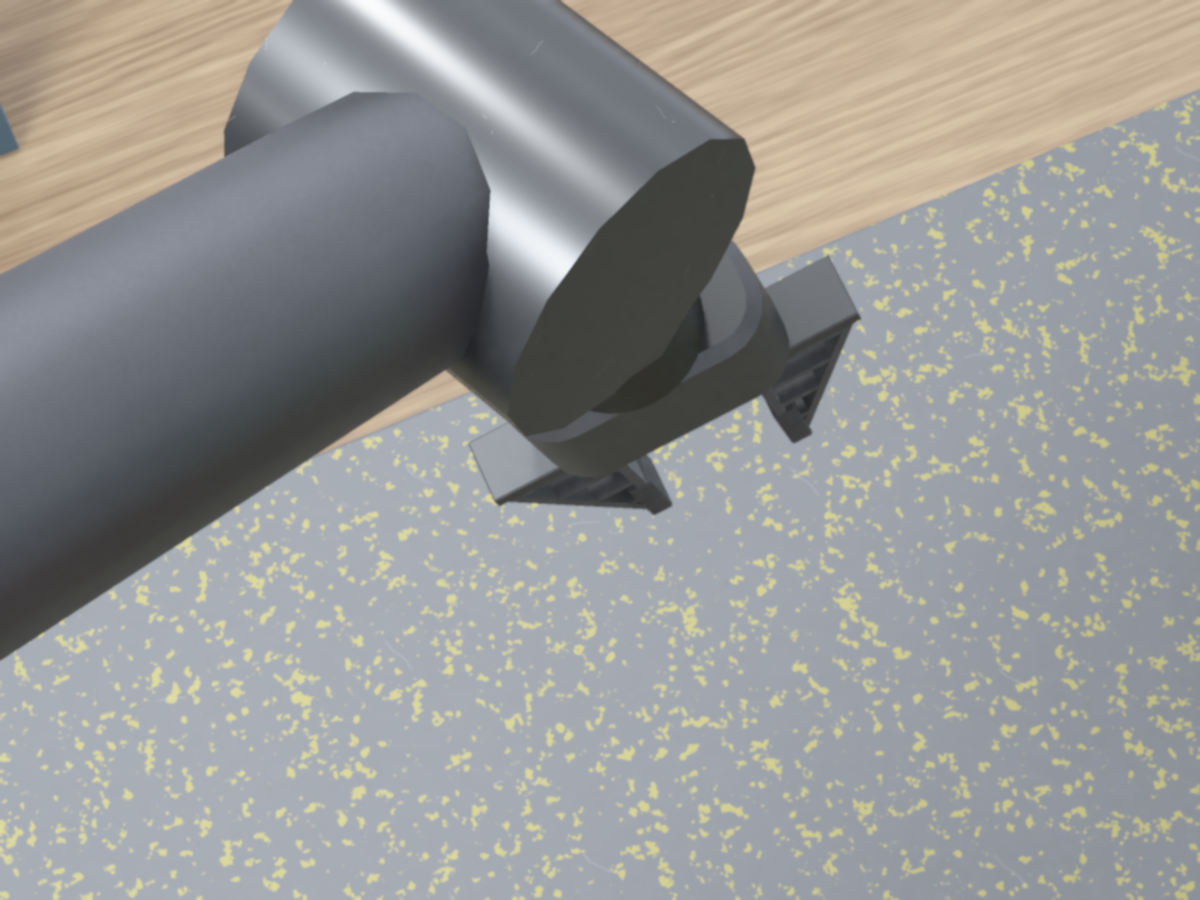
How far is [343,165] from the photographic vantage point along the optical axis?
0.48m

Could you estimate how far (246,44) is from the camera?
227.8 centimetres

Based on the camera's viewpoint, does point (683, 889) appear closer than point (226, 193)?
No

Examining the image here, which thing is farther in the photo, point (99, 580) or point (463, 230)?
point (463, 230)

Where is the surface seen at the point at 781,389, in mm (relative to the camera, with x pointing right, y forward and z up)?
(50, 721, 17)

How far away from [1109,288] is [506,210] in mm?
648

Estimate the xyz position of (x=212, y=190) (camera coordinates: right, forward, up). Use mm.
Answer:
(-70, 470, 47)

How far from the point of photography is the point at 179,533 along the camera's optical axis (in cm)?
45.4

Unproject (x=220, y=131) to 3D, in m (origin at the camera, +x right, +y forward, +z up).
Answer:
(-0.326, 2.242, 0.274)

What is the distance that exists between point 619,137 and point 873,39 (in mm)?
1802

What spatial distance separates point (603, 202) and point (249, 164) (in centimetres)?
6.6

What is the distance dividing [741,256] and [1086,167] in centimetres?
51.7

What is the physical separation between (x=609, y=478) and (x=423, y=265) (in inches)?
9.86

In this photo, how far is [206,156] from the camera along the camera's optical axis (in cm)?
223.2

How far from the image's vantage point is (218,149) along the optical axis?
2.23 m

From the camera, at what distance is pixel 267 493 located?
1.07 metres

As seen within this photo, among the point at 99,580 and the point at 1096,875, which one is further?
the point at 1096,875

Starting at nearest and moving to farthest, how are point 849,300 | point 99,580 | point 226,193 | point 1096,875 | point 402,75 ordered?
point 99,580, point 226,193, point 402,75, point 849,300, point 1096,875

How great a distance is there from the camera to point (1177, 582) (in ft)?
3.42

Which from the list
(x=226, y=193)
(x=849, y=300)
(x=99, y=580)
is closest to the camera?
(x=99, y=580)

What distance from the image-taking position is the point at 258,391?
17.83 inches

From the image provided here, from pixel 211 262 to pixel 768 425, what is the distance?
640 millimetres

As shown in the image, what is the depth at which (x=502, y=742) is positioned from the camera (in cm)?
102.5
